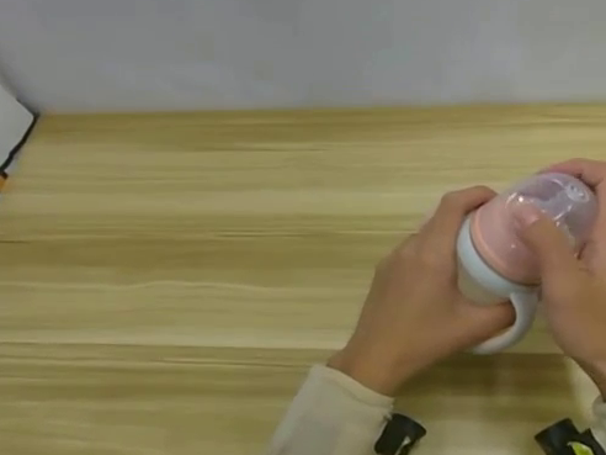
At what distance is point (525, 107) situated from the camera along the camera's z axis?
0.600 m

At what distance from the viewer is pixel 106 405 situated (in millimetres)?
536

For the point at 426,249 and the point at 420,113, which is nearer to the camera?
the point at 426,249

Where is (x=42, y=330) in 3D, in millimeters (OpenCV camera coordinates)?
(-227, 100, 590)

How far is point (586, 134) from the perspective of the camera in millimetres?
576

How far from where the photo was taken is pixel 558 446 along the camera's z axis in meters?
0.373

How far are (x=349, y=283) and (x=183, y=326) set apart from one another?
0.149 metres

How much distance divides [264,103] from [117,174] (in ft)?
0.569

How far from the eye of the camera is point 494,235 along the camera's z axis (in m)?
0.367

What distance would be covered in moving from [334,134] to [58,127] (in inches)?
12.35

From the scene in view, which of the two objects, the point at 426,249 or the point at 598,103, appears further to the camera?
the point at 598,103

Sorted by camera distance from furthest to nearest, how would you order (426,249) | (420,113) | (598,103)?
(420,113)
(598,103)
(426,249)

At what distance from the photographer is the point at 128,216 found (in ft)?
2.123

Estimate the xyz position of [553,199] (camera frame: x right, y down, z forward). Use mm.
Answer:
(147, -18, 355)

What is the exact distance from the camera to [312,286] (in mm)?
564

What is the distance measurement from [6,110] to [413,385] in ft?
1.751

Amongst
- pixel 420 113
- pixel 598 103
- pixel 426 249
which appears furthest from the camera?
pixel 420 113

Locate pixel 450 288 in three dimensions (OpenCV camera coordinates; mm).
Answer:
(91, 42, 383)

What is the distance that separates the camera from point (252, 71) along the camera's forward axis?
67.3 centimetres

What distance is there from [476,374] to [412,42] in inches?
14.03

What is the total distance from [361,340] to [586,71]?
37.4 cm

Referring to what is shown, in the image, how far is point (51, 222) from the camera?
66.0cm

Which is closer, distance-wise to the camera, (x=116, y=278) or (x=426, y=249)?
(x=426, y=249)
